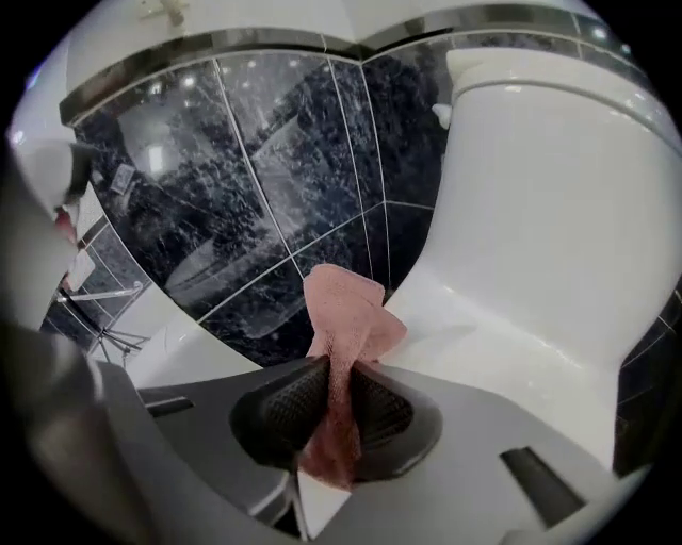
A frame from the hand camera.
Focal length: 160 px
[request] What's the camera's distance to the spot at (428, 144)? Tell me briefly.
[reply] About 27.3 cm.
[request] Tell me if the cloth at (343, 319) is nearer to the camera than 5 cm. Return a boolean.
[reply] False
[request] Looking at this photo, what's the depth of the spot at (227, 349)? Tell me briefly.
[reply] About 30.1 cm.
[request] Give me the depth of the spot at (309, 178). Tell me briefly.
[reply] 28.5 cm.
[request] Need depth of the spot at (205, 273) from the camera. Tell me briefly.
[reply] About 22.2 cm.
[request] Could you estimate how far the spot at (321, 248) is from the camera? Tell me briefly.
[reply] Its depth is about 37.7 cm.
[request] Do you think the spot at (418, 164) or the spot at (476, 208) is closer to the camera? Tell me briefly.
[reply] I'd say the spot at (476, 208).
[request] how far is the cloth at (343, 319) from the spot at (227, 349) in real life
Tell me briefly.
[reply] Best guess: 34.9 cm.
